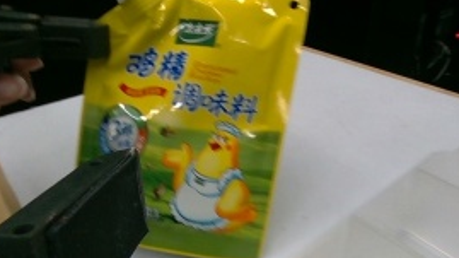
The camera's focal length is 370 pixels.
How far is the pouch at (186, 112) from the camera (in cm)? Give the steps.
Physical size ≈ 14.4 cm
Endpoints: (85, 93), (284, 132)
Size in the image = √((284 − 85)² + (132 − 93)²) = 203 px
Distance from the camera = focal length × physical size ÷ size in the image = 370 × 14.4 ÷ 203 = 26.2 cm
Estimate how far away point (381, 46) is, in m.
1.552
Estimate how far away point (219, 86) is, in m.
0.256
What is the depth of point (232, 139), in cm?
25.7
